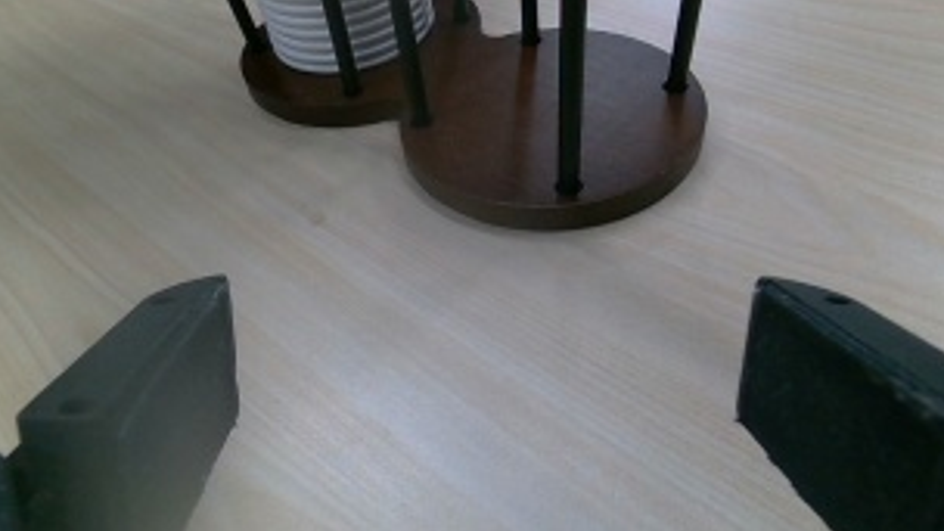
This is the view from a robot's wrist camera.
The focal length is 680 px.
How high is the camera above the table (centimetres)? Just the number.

15

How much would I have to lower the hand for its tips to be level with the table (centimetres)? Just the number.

7

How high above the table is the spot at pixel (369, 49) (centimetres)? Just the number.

2

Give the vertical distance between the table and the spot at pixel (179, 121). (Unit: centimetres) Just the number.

0

